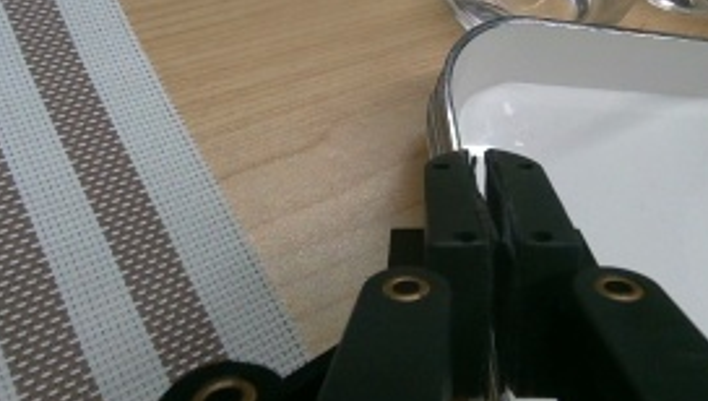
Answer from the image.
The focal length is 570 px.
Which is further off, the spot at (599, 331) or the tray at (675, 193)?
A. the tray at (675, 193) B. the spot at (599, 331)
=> A
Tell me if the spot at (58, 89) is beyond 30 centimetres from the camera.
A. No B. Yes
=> A
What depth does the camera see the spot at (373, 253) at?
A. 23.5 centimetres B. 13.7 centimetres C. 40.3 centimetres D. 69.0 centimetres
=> B
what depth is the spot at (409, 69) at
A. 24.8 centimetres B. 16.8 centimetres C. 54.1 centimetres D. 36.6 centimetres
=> B
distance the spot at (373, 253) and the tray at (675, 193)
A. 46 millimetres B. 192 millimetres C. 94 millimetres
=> C
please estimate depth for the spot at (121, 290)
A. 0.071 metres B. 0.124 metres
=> B
